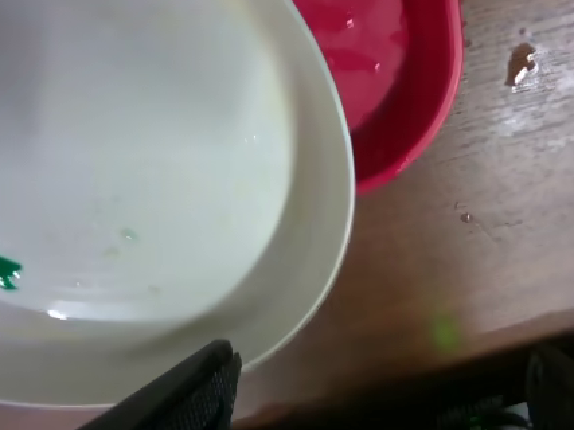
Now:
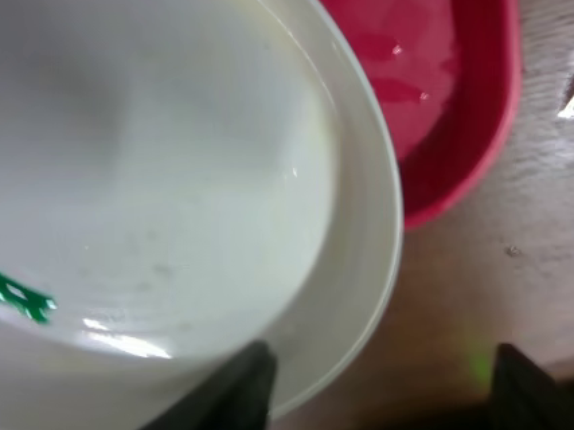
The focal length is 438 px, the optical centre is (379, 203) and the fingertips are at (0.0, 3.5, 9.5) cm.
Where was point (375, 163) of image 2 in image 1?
[330, 128]
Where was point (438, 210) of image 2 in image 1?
[393, 175]
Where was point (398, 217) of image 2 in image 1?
[351, 181]
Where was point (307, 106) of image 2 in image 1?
[263, 74]
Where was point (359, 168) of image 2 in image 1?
[315, 133]
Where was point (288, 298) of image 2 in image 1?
[253, 262]
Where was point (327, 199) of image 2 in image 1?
[286, 165]
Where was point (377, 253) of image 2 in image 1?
[333, 213]
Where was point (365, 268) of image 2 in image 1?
[323, 228]
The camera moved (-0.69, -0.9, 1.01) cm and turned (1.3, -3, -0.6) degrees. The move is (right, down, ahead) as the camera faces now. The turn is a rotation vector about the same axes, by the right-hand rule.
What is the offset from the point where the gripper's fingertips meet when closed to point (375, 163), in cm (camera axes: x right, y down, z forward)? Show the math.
Same point in image 1: (330, 128)
Lens distortion: small
Corrected for the turn = (330, 128) rotated by (-1.3, 3, 0.6) degrees = (354, 138)
Shift in y = 138 - 163 = -25 px
Pixels from centre = 138 - 203 = -65 px
Depth = (focal length × move down - pixels from centre × move ahead) / shift = (438 × (-0.9) - (-65) × 1.01) / (-25) = (-394.2 - (-65.65)) / (-25) = -328.55 / (-25) = 13.1 cm
Right of the camera = (x - centre x) × depth / focal length = (375 - 379) × 13.1 / 438 = -0.1 cm
Down from the camera = (y - centre y) × depth / focal length = (163 - 203) × 13.1 / 438 = -1.2 cm
From the fingertips = (right, down, depth) - fingertips = (-0.1, -1.2, 13.1) - (0.0, 3.5, 9.5) = (-0.1, -4.7, 3.6) cm
Between the fingers? no
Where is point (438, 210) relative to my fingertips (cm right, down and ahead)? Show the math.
Same point in image 1: (393, 175)
Lens distortion: small
Corrected for the turn = (393, 175) rotated by (-1.3, 3, 0.6) degrees = (416, 185)
Shift in y = 185 - 210 = -25 px
Pixels from centre = 185 - 203 = -18 px
Depth = (focal length × move down - pixels from centre × move ahead) / shift = (438 × (-0.9) - (-18) × 1.01) / (-25) = (-394.2 - (-18.18)) / (-25) = -376.02 / (-25) = 15.0 cm
Right of the camera = (x - centre x) × depth / focal length = (438 - 379) × 15.0 / 438 = 2.0 cm
Down from the camera = (y - centre y) × depth / focal length = (210 - 203) × 15.0 / 438 = 0.2 cm
From the fingertips = (right, down, depth) - fingertips = (2.0, 0.2, 15.0) - (0.0, 3.5, 9.5) = (2.0, -3.3, 5.5) cm
Between the fingers? no
